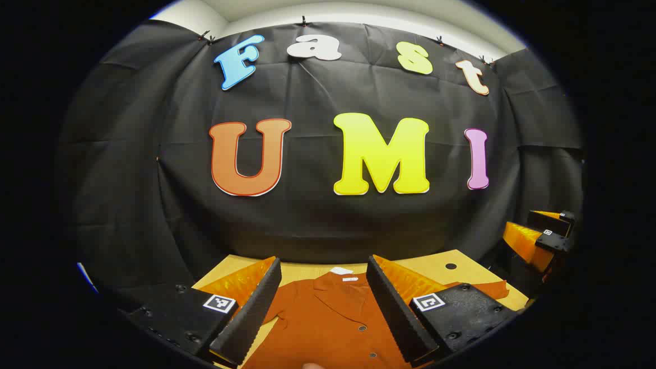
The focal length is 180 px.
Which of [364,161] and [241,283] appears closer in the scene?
[241,283]

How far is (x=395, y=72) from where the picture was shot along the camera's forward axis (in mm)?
555

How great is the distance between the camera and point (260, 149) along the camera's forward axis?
568 millimetres

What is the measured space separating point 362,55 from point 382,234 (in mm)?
818

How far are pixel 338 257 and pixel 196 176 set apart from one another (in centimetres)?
65.3

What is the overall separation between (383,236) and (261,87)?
0.79 meters

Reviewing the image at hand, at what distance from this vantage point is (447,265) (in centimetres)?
55.8

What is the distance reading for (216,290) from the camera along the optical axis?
2.88 inches

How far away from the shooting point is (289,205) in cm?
57.9

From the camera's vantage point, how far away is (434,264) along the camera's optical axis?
58.5cm

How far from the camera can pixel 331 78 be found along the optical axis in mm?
554

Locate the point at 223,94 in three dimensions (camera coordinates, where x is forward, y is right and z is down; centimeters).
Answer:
(55.7, -42.9, -42.4)

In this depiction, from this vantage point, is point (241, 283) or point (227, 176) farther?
point (227, 176)

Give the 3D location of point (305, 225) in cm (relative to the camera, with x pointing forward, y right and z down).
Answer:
(59.1, -7.8, 15.8)

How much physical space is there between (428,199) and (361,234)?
28.3cm

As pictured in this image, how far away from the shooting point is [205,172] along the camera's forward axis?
22.09 inches

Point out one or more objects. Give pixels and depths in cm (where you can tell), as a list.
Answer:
- booth wall (316, 220): 58.8 cm
- garment (328, 322)
- table (417, 266): 59.4 cm
